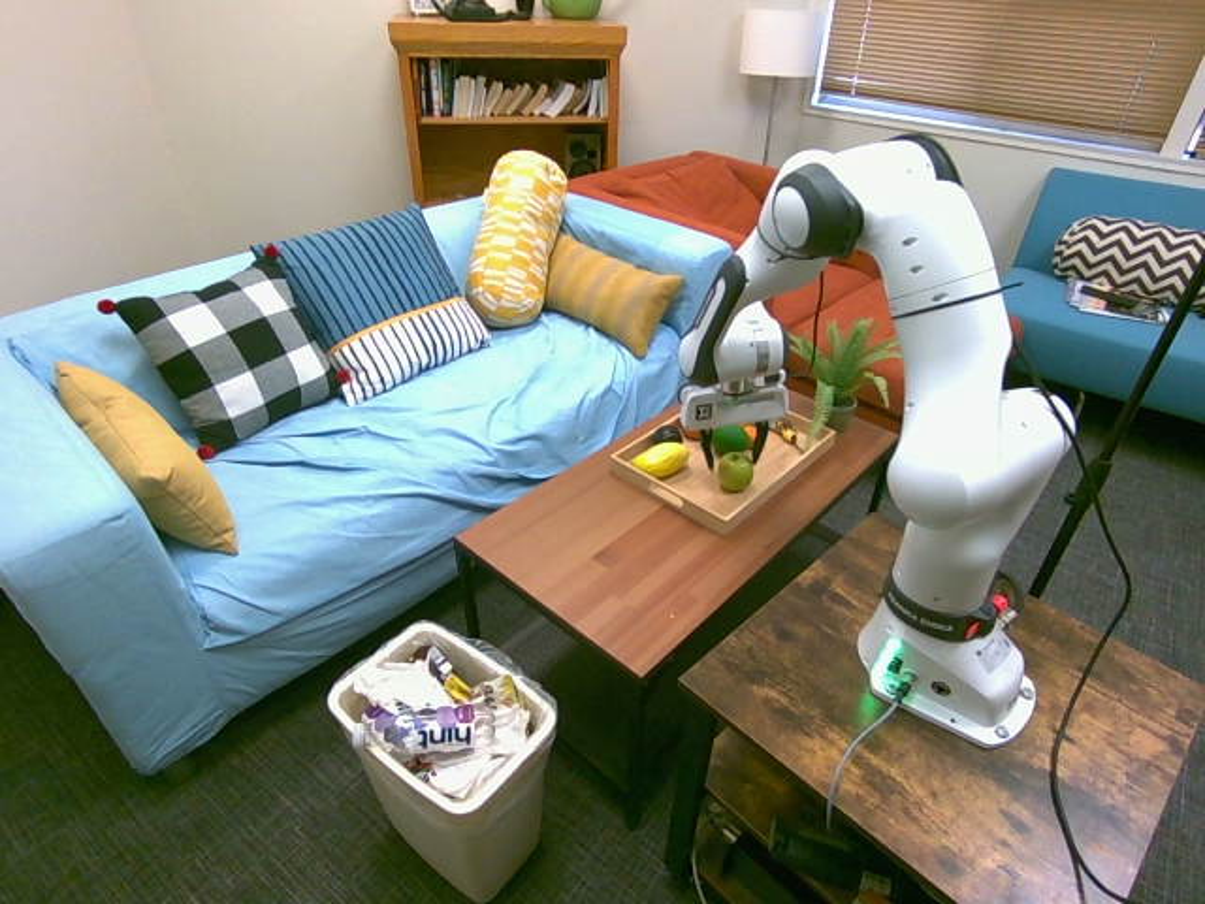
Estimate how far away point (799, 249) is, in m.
0.985
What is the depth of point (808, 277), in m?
1.026
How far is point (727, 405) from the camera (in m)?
1.354
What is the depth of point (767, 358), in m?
1.190
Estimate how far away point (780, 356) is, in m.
1.195
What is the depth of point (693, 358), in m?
1.179
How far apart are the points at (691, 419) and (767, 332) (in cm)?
23.5
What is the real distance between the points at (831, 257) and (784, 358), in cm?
23.0
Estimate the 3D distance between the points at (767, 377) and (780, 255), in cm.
35.0
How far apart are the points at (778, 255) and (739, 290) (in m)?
0.075
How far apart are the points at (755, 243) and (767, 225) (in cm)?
3.3
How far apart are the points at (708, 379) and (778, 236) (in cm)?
26.2
